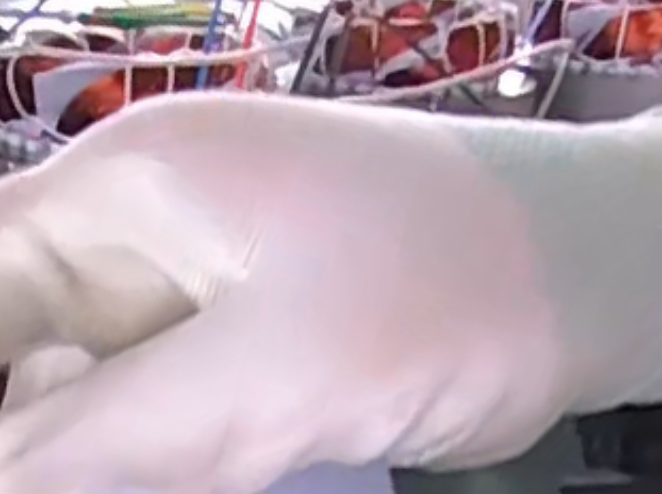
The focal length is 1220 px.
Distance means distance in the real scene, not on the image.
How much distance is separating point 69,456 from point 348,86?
60.1 centimetres

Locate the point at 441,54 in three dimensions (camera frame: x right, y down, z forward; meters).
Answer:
(0.062, -0.108, 0.711)

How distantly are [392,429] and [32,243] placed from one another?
0.187ft

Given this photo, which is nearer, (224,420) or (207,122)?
(224,420)

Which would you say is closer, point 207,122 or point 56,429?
point 56,429

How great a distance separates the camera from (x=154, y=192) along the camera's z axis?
0.571ft

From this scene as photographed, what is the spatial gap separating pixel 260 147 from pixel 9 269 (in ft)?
0.133

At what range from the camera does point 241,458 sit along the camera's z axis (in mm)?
161

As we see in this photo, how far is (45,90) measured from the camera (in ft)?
1.716

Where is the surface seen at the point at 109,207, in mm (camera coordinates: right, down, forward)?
(-32, -6, 174)

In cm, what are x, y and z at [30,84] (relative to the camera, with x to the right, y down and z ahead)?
(-12.8, -7.0, 52.1)

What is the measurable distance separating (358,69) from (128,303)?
575 mm

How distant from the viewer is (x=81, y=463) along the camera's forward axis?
0.508ft

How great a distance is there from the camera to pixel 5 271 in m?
0.171

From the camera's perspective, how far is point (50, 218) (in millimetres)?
174

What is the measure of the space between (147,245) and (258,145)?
2.2cm

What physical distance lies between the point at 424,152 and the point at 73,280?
56 mm

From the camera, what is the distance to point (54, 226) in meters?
0.174

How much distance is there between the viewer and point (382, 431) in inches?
6.52

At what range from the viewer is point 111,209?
17.4 cm
